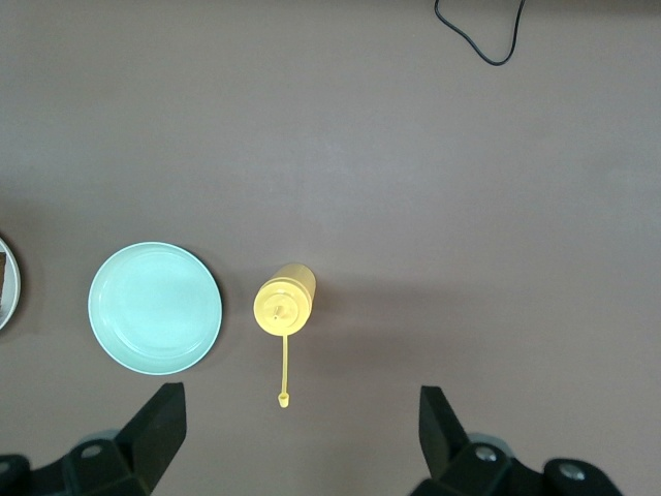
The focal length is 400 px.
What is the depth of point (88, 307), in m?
0.583
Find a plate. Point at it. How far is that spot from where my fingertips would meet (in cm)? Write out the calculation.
Where the fingertips would meet: pixel (306, 395), depth ≈ 16.4 cm
Plate: pixel (155, 307), depth ≈ 60.0 cm
Forward = object depth - fingertip depth = 60.0 - 16.4 = 43.6 cm
Right of the fingertips ≈ -25.7 cm
Down from the fingertips ≈ 2.7 cm
Straight-line distance = √(forward² + right² + down²) = √(43.6² + (-25.7)² + 2.7²) = 50.7 cm
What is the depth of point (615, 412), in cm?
60.5
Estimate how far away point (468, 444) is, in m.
0.112
